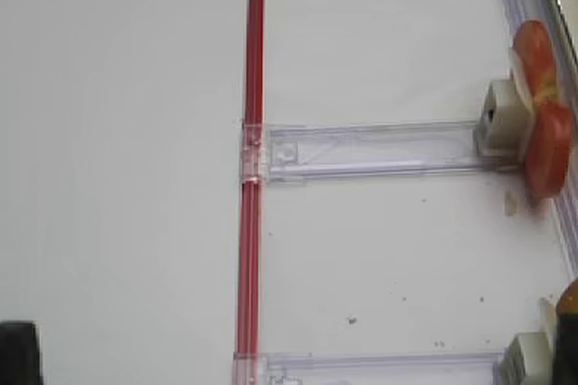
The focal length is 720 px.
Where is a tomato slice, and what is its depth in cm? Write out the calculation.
Location: (549, 146)
Edge pixels: (540, 197), (556, 101)
Span in pixels = √((556 - 540)² + (197 - 101)²) = 97 px
True span ≈ 4.6 cm
Distance = focal length · true span / span in pixels = 720 · 4.6 / 97 = 34.1 cm
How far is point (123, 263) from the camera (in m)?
0.375
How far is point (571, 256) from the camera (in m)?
0.362
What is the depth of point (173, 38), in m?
0.464
